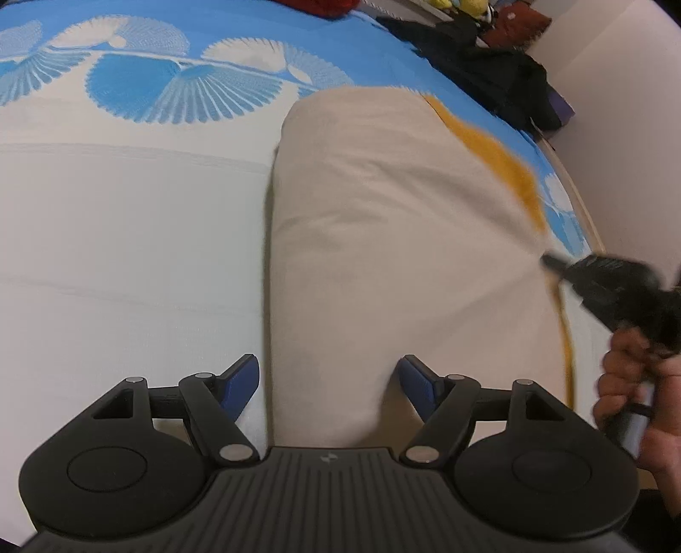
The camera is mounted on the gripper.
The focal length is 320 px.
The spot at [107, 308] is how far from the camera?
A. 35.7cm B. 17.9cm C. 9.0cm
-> B.
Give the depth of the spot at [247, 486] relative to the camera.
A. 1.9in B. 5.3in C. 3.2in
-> A.
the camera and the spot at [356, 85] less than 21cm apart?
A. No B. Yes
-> A.
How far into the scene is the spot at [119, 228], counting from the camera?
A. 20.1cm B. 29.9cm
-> A.
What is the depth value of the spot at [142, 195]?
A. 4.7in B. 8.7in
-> B.
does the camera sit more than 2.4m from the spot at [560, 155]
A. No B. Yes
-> A.
